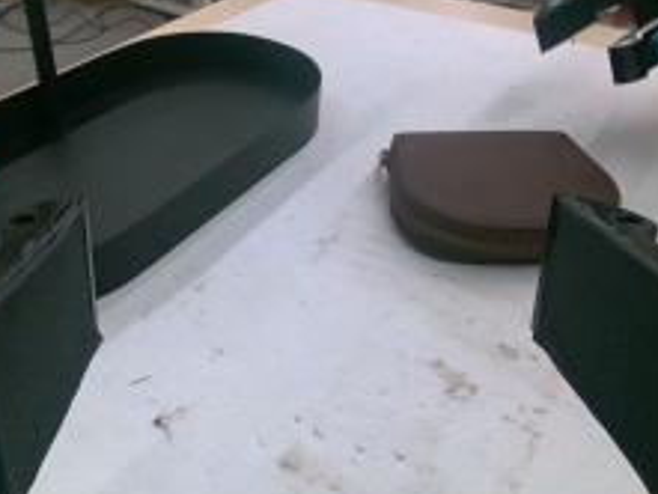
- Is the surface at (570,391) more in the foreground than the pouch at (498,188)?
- yes
